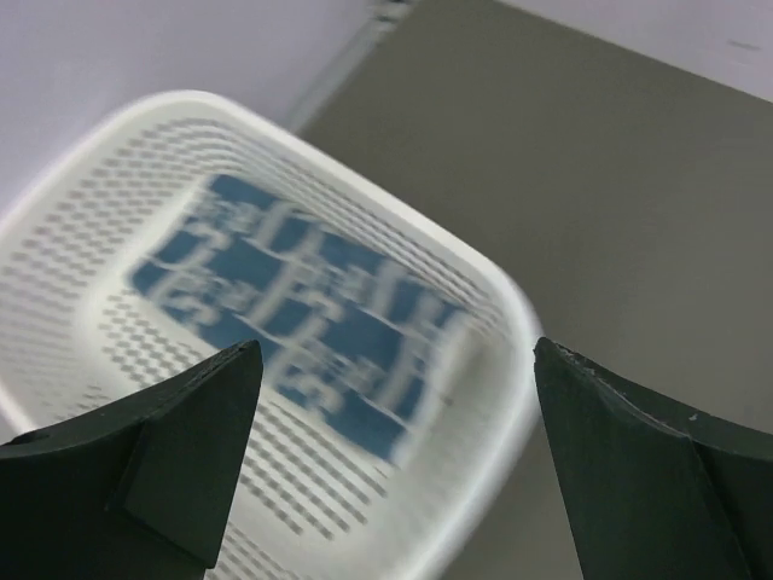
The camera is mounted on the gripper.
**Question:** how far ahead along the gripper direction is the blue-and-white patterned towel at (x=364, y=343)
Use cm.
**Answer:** 10 centimetres.

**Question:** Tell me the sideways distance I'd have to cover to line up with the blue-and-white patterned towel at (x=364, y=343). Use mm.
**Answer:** Left: 22 millimetres.

